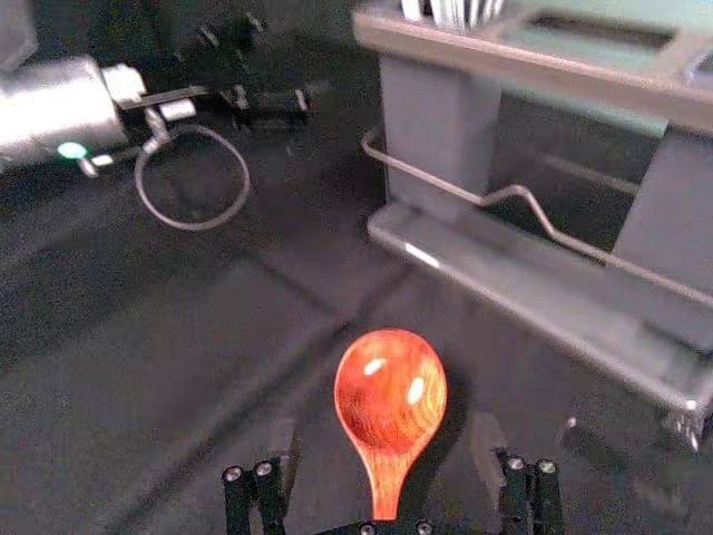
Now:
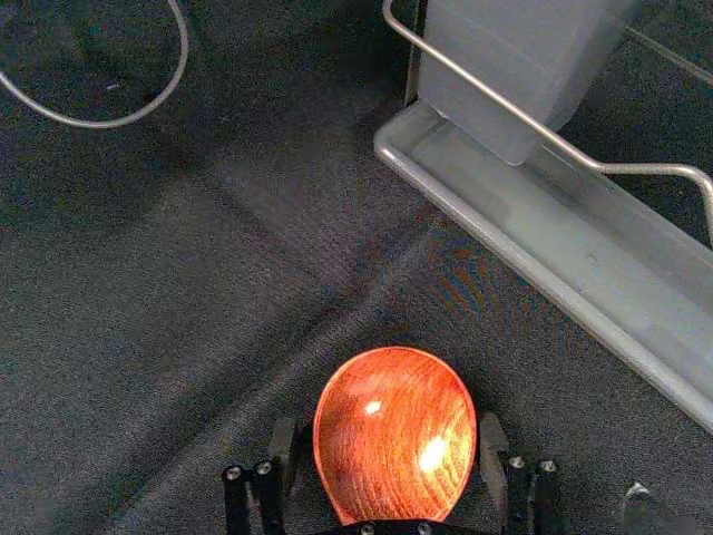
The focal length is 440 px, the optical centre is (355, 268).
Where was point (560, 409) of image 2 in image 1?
[513, 377]
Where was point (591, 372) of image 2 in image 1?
[531, 352]
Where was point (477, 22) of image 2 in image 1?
[413, 146]
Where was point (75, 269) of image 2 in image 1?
[173, 320]
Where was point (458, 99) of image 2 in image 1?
[413, 190]
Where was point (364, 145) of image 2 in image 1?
[362, 232]
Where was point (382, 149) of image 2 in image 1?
[374, 230]
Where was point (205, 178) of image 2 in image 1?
[259, 261]
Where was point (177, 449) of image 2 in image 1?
[246, 424]
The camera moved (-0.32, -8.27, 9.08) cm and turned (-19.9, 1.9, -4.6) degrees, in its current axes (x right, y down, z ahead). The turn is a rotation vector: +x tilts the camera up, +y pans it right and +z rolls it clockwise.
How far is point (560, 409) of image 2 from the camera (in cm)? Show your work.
In image 1: (513, 377)
Lens distortion: small
Without the rotation = (513, 377) rotated by (19.9, -1.9, 4.6) degrees = (490, 233)
Parallax in y = 233 - 409 = -176 px
Pixels from centre = 233 - 268 = -35 px
Depth = (focal length × move down - pixels from centre × move ahead) / parallax = (440 × (-8.27) - (-35) × 9.08) / (-176) = (-3638.8 - (-317.8)) / (-176) = -3321 / (-176) = 18.9 cm
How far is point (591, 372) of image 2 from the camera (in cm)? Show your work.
In image 1: (531, 352)
Lens distortion: small
Without the rotation = (531, 352) rotated by (19.9, -1.9, 4.6) degrees = (511, 211)
Parallax in y = 211 - 372 = -161 px
Pixels from centre = 211 - 268 = -57 px
Depth = (focal length × move down - pixels from centre × move ahead) / parallax = (440 × (-8.27) - (-57) × 9.08) / (-161) = (-3638.8 - (-517.56)) / (-161) = -3121.24 / (-161) = 19.4 cm
